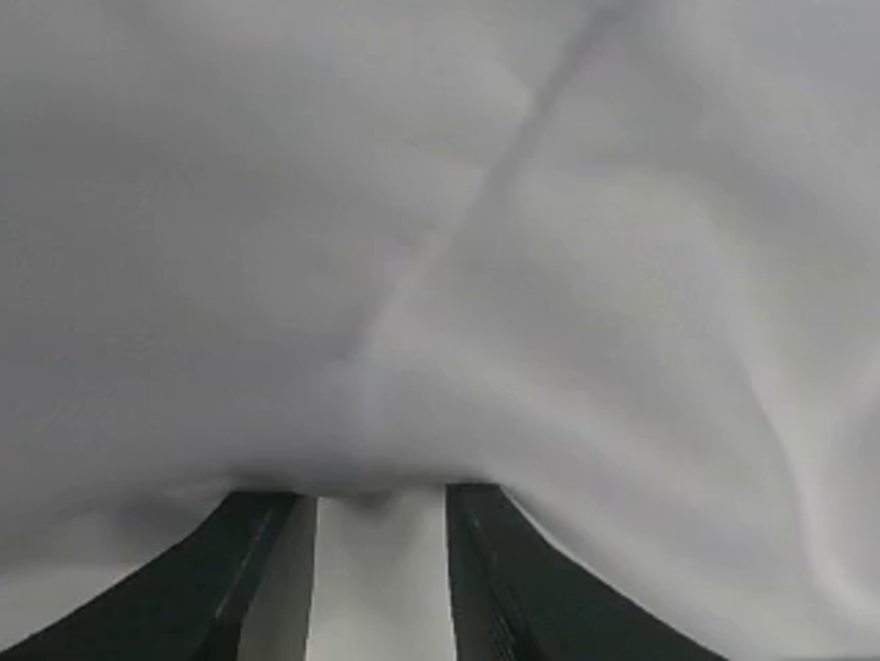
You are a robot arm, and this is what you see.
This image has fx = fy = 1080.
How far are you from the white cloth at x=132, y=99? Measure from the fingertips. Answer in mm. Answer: 63 mm
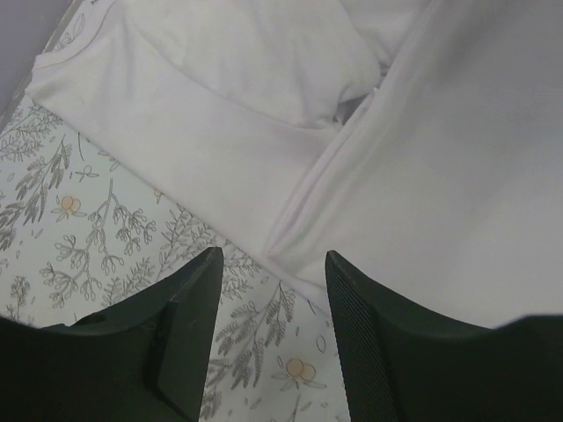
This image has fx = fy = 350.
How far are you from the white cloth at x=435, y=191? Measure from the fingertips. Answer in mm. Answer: 110 mm
